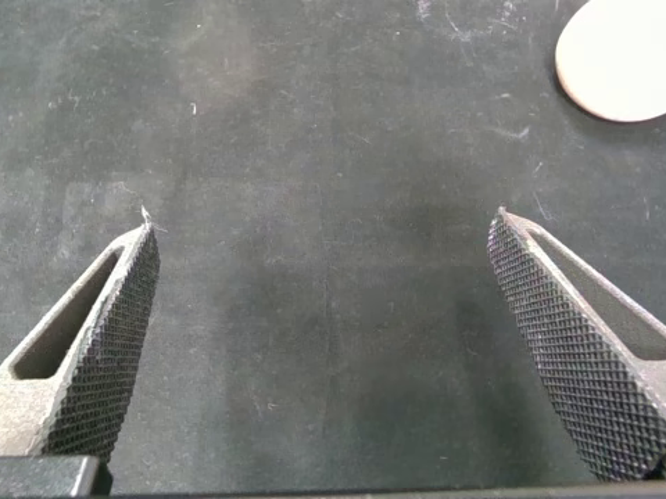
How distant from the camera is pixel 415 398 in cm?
18.7

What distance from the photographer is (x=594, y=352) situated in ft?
0.30

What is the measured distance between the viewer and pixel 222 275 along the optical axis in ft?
0.65

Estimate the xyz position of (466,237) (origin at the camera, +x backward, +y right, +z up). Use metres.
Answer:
(-0.214, 0.061, 0.006)

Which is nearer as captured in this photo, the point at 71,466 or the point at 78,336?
the point at 71,466

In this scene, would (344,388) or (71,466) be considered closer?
(71,466)

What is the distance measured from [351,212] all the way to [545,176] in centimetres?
9.8

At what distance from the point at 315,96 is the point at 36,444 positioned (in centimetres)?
20.9

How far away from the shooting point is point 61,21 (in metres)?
0.25

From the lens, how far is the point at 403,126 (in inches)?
9.23

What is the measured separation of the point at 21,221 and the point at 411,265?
7.32 inches

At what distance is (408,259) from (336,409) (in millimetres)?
73

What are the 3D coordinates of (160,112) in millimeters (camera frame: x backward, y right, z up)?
(-228, -91, 72)

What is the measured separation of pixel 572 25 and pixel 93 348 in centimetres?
25.9

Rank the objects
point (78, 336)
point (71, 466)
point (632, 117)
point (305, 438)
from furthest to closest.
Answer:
point (632, 117)
point (305, 438)
point (78, 336)
point (71, 466)

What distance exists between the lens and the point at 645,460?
0.08m

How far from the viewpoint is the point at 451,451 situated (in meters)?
0.18

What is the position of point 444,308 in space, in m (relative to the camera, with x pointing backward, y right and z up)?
(-0.201, 0.048, -0.026)

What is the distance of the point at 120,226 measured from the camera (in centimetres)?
20.4

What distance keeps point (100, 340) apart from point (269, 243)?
0.402 ft

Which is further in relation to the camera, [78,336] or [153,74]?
[153,74]

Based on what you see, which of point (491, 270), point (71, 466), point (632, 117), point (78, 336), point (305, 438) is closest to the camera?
point (71, 466)

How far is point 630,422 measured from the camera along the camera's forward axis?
8.3cm
